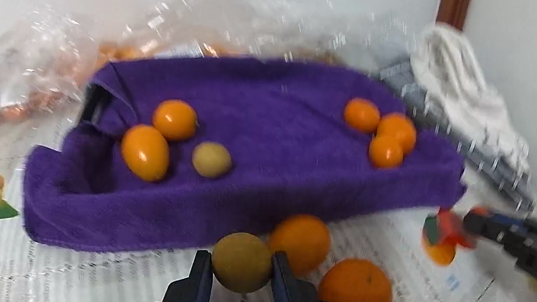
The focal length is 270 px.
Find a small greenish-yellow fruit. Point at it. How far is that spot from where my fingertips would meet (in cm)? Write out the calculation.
Where the fingertips would meet: at (240, 260), depth ≈ 13.1 cm
Small greenish-yellow fruit: at (241, 257), depth ≈ 10.8 cm
Forward = object depth - fingertip depth = 10.8 - 13.1 = -2.3 cm
Right of the fingertips ≈ 0.0 cm
Down from the fingertips ≈ -0.8 cm
Total distance = √(forward² + right² + down²) = √((-2.3)² + 0.0² + (-0.8)²) = 2.4 cm
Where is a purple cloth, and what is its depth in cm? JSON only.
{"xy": [275, 114], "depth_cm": 26.3}
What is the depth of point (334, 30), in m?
0.30
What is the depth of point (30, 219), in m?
0.12
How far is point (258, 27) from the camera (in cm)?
30.4
